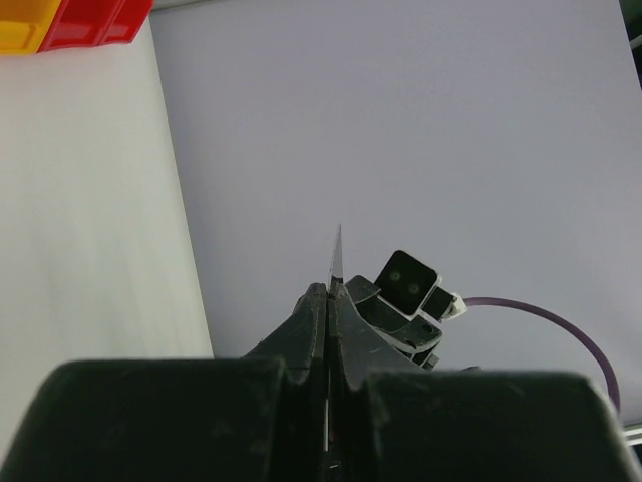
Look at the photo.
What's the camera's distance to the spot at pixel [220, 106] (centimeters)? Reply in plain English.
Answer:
The range from the camera to the spot at pixel [220, 106] is 77.5 centimeters.
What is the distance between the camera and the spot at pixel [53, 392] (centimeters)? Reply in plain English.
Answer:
The z-distance from the camera to the spot at pixel [53, 392] is 3.3 centimeters.
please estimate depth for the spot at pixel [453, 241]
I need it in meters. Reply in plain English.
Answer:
From where the picture was taken, the spot at pixel [453, 241] is about 0.770 meters away.
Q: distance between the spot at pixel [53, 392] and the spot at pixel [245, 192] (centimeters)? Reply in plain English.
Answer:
A straight line from the spot at pixel [53, 392] to the spot at pixel [245, 192] would be 76.0 centimeters long.
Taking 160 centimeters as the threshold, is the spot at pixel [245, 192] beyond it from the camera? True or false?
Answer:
false
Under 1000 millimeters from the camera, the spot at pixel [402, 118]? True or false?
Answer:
true
